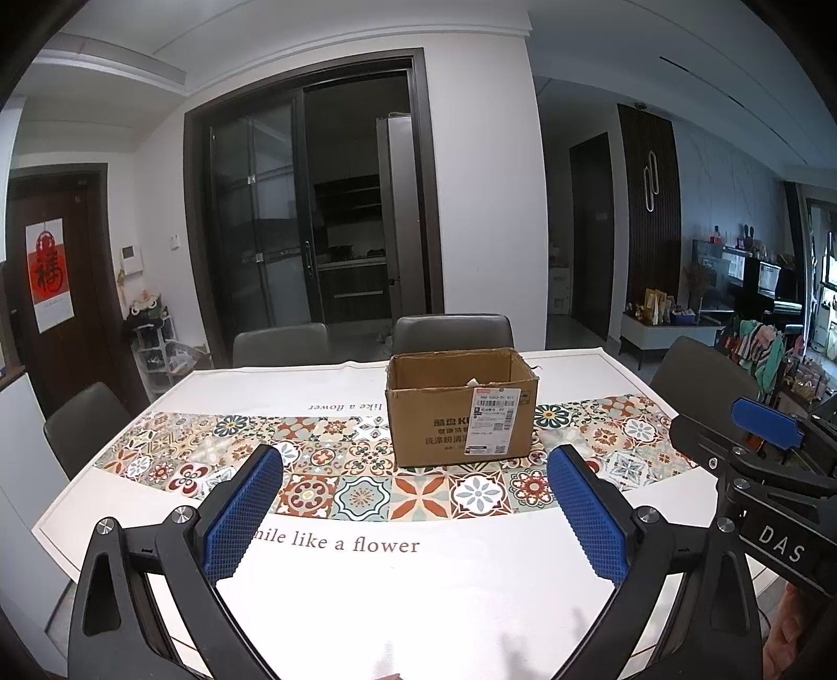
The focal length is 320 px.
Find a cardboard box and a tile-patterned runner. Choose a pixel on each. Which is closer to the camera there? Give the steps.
Cardboard box: at (428, 393), depth ≈ 46.7 cm
Tile-patterned runner: at (341, 473), depth ≈ 52.1 cm
Compare the depths: 46.7 < 52.1
Answer: cardboard box
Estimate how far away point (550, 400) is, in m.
0.683
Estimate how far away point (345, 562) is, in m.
0.352
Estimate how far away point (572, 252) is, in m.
3.494
